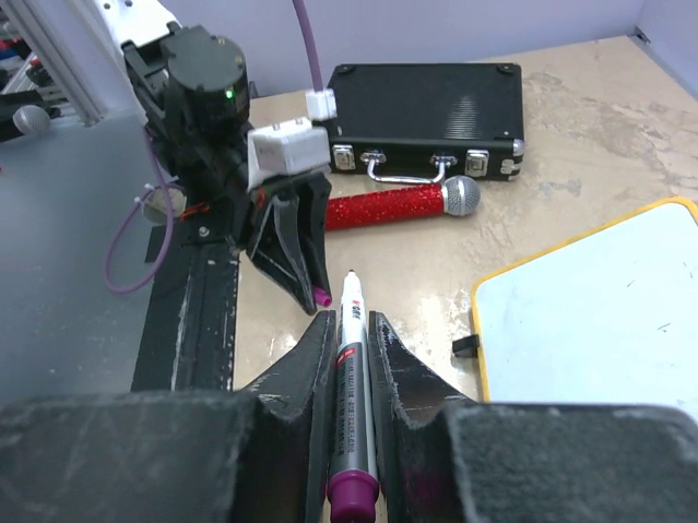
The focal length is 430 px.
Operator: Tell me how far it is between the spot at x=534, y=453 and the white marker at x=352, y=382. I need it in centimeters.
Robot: 8.1 cm
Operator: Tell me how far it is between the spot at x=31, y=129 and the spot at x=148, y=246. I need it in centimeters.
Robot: 41.8 cm
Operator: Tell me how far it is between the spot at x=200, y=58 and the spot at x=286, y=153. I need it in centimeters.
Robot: 10.7 cm
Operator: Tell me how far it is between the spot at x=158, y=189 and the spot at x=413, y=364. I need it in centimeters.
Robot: 65.1 cm
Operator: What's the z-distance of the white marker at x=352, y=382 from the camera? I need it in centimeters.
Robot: 10.9 cm
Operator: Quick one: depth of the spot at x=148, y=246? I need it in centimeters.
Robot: 59.5 cm
